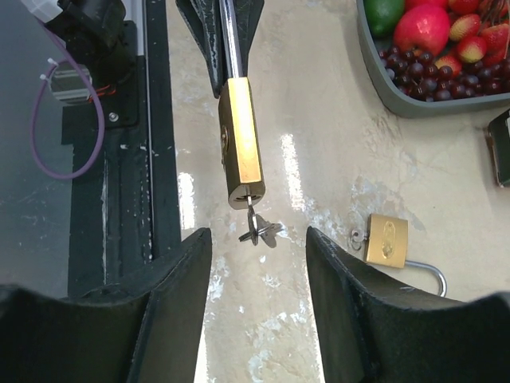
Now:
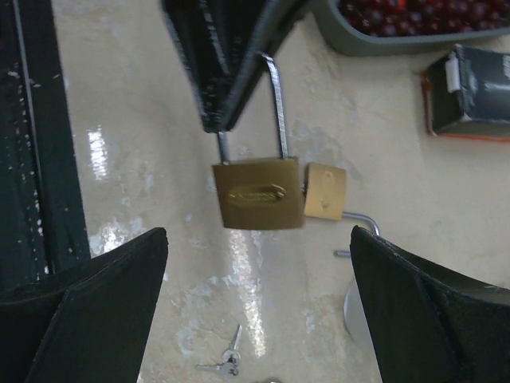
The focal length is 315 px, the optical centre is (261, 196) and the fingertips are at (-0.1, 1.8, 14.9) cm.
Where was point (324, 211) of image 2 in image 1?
[386, 258]
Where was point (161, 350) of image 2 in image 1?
[235, 375]
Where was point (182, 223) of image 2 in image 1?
[257, 263]
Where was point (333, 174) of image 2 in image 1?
[394, 224]
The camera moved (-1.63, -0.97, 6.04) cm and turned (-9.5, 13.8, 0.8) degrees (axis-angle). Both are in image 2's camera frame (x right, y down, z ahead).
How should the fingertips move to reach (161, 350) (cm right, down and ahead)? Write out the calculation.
Match in image 1: (235, 375)
Lens distortion: small
Corrected for the turn = (235, 375) rotated by (9.5, -13.8, -0.8) degrees = (163, 319)
Parallax in y = 319 − 350 = -31 px
Pixels from centre = 319 − 196 = 123 px
Depth = (focal length × move down − pixels from centre × move ahead) ÷ parallax = (315 × (-0.97) − 123 × 6.04) ÷ (-31) = (-305.55 − 742.92) ÷ (-31) = -1048.47 ÷ (-31) = 33.8 cm
Right of the camera ≈ -10.9 cm
Down from the camera ≈ 16.8 cm
From the fingertips = (right, down, depth) − fingertips = (-10.9, 16.8, 33.8) − (-0.1, 1.8, 14.9) = (-10.8, 15.0, 18.9) cm
Is that point where the fingertips would close? no
